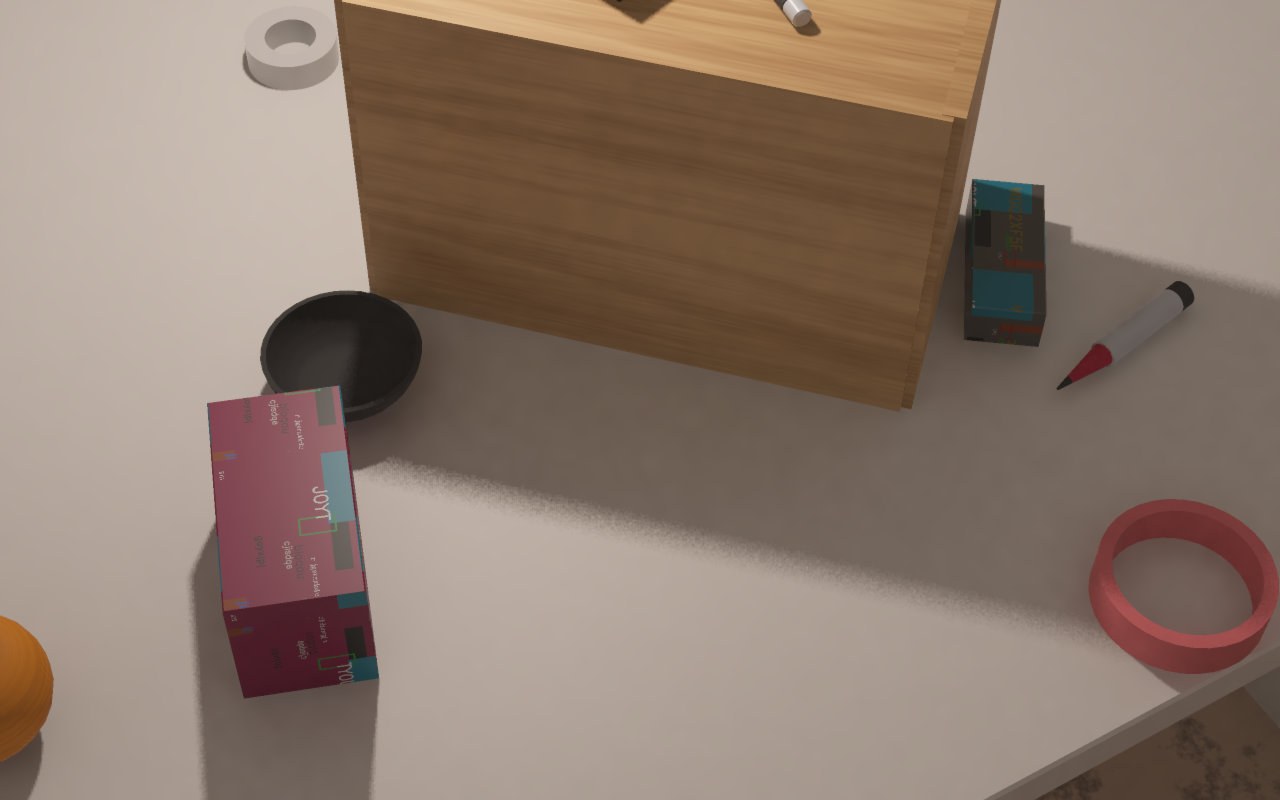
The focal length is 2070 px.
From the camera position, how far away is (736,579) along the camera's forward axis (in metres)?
1.067

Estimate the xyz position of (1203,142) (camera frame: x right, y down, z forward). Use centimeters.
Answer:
(34.7, -15.9, 127.8)

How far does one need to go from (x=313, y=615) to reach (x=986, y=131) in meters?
0.549

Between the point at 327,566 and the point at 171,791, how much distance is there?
132 mm

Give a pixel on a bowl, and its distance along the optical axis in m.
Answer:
(344, 350), 1.155 m

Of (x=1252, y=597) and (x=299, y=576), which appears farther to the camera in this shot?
(x=1252, y=597)

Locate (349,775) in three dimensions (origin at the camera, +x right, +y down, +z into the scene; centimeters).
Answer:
(-13.9, 18.0, 99.2)

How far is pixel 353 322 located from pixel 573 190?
0.530 feet

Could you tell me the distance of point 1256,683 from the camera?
199.9 cm

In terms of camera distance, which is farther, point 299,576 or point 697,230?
point 697,230

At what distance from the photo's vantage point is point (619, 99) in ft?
3.339

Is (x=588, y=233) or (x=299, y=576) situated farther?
(x=588, y=233)

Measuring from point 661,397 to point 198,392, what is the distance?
254 millimetres

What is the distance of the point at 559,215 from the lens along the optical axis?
109.3 cm

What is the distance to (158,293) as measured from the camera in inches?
46.63

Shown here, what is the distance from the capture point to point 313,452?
1.017m

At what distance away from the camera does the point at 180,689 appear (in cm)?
102.0

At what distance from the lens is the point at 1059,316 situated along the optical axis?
46.67 inches
